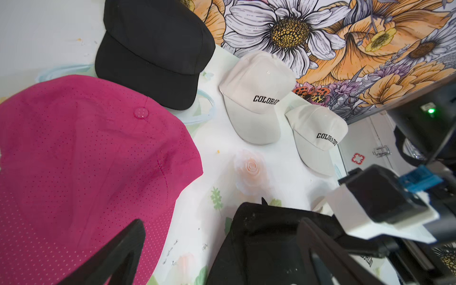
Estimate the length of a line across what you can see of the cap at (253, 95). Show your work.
Real size: about 14.5 cm
Opposite edges: (219, 86), (276, 102)
Size in pixels = sqrt((276 - 219)^2 + (102 - 86)^2) = 59 px
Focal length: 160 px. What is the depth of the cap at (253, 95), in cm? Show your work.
Distance = focal length * real size / size in pixels = 160 * 14.5 / 59 = 39.3 cm
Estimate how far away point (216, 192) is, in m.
0.29
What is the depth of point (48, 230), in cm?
14.4
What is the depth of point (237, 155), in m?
0.34
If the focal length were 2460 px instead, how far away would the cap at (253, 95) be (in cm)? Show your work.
Distance = focal length * real size / size in pixels = 2460 * 14.5 / 59 = 604.6 cm
